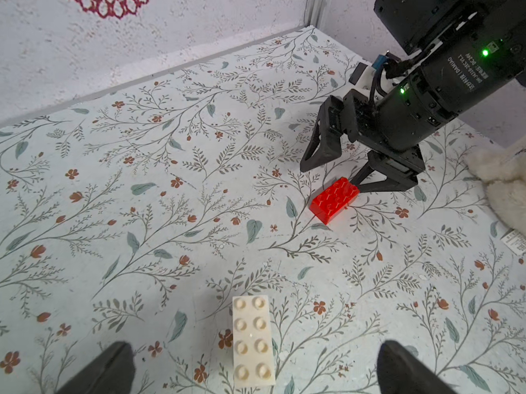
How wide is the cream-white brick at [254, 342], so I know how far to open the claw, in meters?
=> About 0.031 m
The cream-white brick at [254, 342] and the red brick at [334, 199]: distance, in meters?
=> About 0.199 m
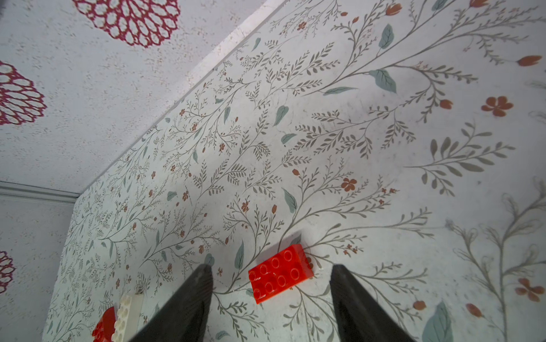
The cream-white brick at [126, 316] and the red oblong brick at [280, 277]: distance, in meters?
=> About 0.307 m
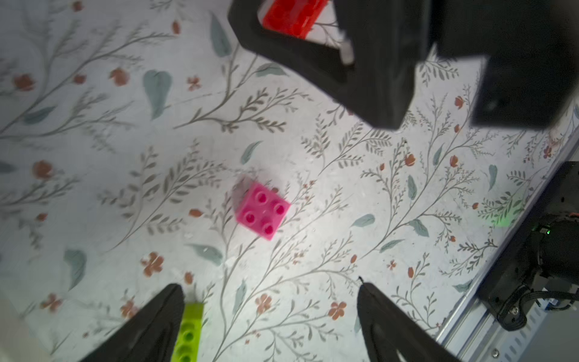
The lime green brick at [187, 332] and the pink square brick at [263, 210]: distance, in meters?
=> About 0.094 m
